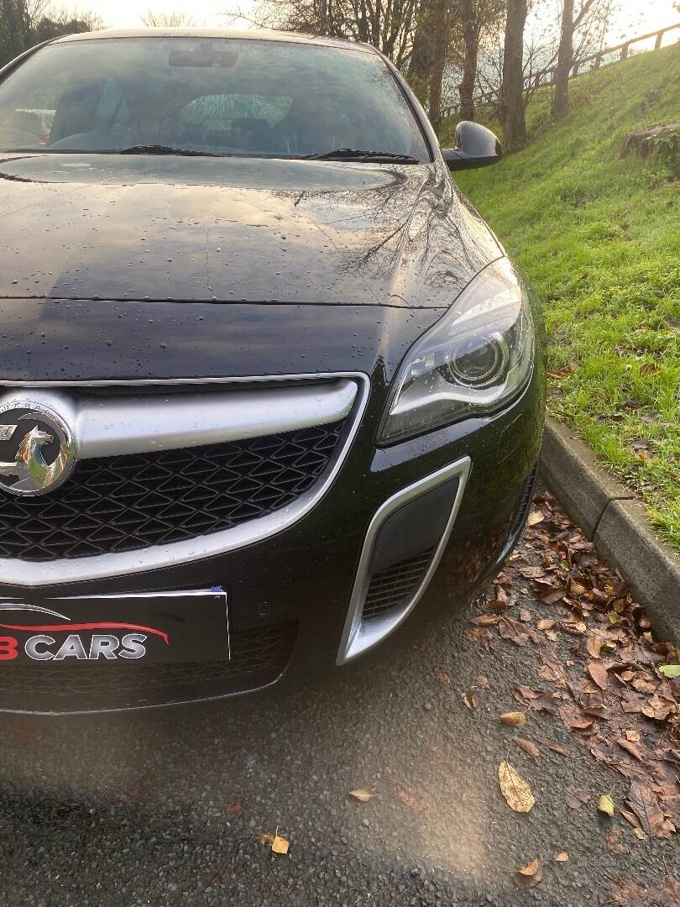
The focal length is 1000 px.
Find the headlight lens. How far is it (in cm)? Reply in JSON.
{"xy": [465, 359], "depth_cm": 196.3}
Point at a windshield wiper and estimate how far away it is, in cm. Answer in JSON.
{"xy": [362, 156], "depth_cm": 294.1}
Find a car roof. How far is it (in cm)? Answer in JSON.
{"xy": [225, 33], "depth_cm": 342.8}
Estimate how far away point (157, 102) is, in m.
3.061
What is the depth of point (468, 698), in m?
2.349
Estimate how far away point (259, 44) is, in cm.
335.3
